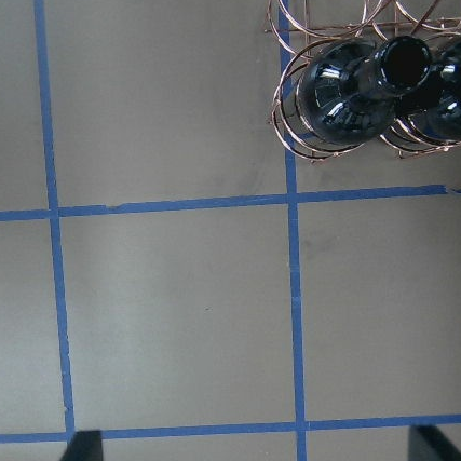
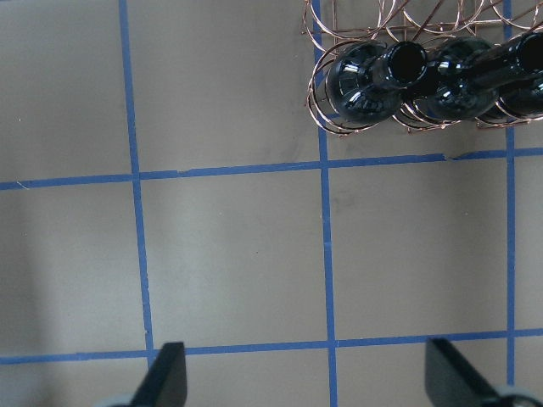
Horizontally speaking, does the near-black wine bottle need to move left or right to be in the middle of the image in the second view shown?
Left.
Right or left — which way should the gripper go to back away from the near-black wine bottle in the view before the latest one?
Left.
